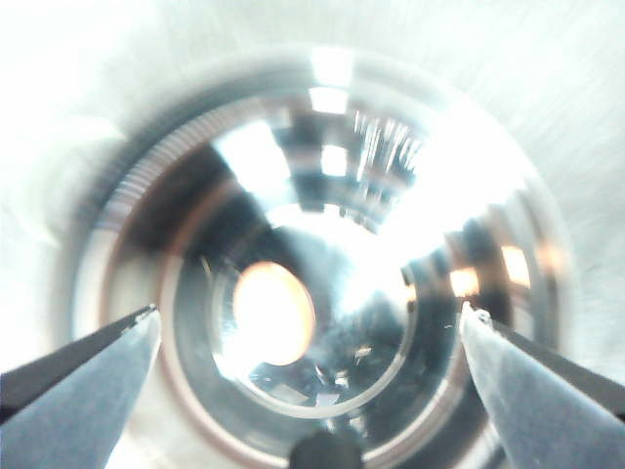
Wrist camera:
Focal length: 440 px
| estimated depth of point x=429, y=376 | 11.8 inches. |
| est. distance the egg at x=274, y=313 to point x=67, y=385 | 8.6 inches. |
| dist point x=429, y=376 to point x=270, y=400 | 4.3 inches. |
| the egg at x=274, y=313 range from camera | 11.8 inches. |
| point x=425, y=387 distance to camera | 11.8 inches. |
